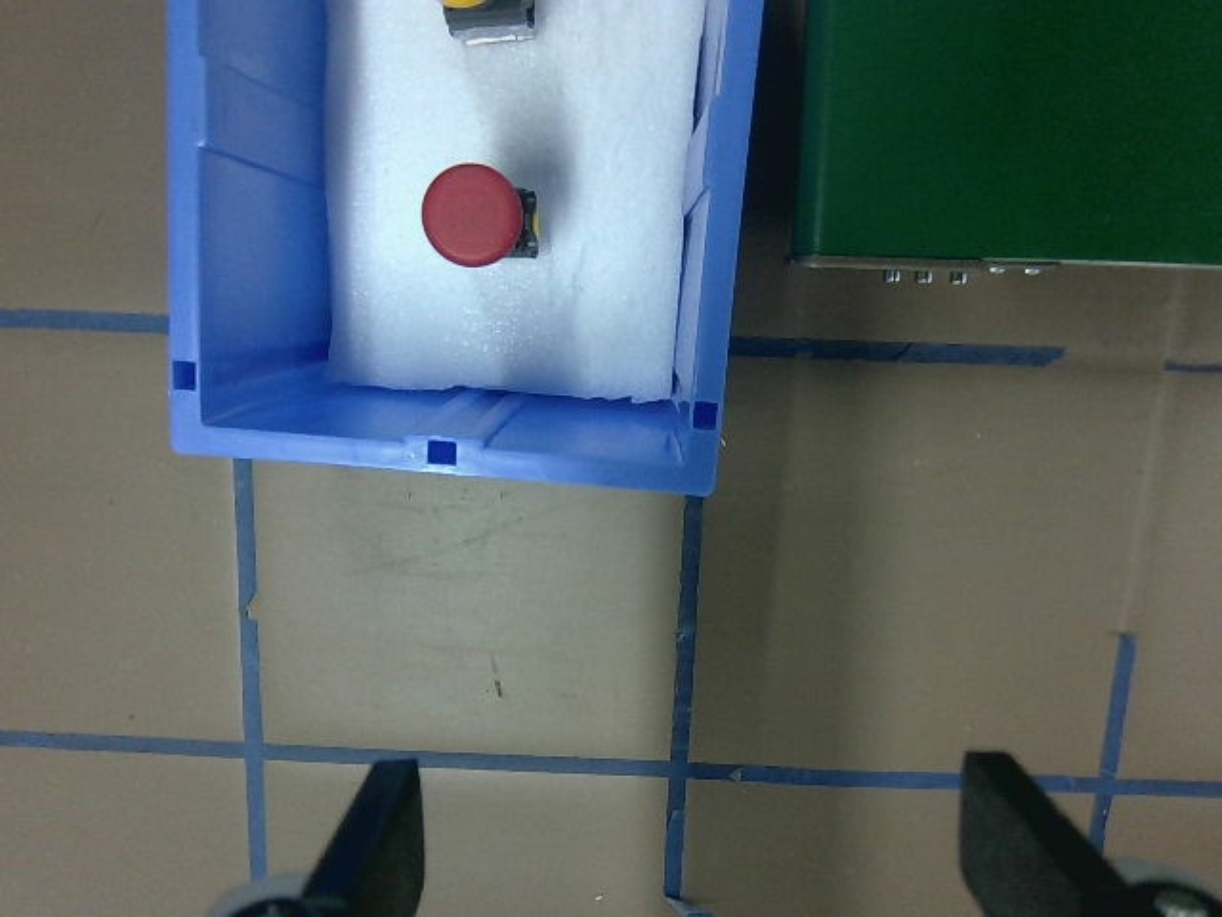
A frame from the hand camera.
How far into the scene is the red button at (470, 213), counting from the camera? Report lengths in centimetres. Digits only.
33.4
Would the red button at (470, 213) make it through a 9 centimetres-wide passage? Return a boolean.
true
